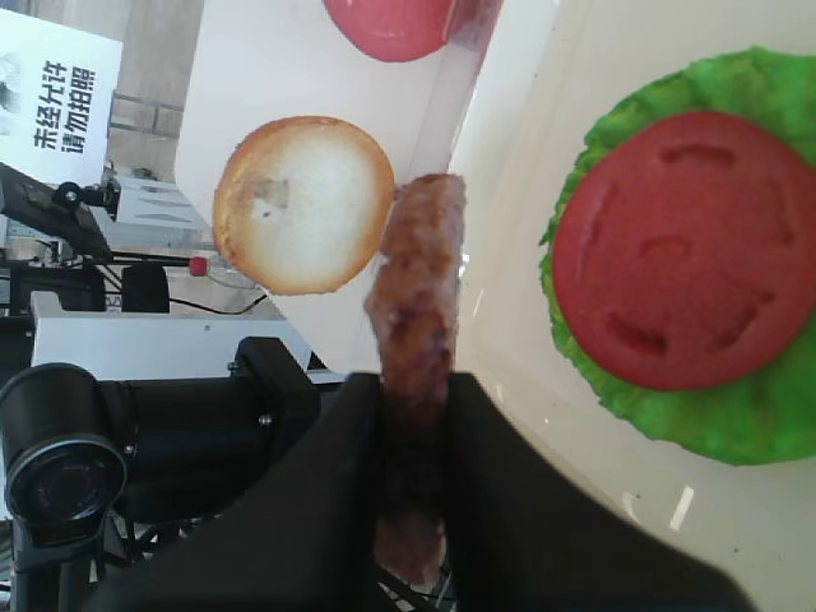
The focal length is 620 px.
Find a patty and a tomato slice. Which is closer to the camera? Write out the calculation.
Patty: pixel (415, 293), depth ≈ 10.9 cm
Tomato slice: pixel (695, 249), depth ≈ 18.2 cm
Comparison: 10.9 < 18.2
Closer to the camera: patty
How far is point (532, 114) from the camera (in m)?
0.27
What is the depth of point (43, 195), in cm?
113.1
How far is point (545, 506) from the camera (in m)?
0.07
